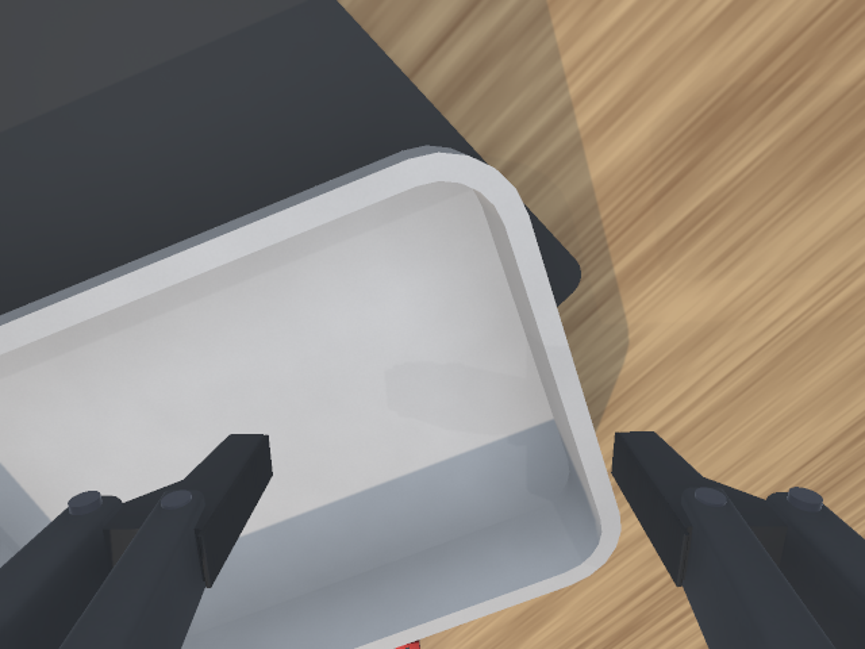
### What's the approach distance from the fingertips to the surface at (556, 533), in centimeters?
7.3 centimetres.

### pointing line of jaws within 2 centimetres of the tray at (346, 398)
Nope.

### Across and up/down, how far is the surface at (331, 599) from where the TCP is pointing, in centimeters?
4.4 centimetres to the left, 11.1 centimetres down.

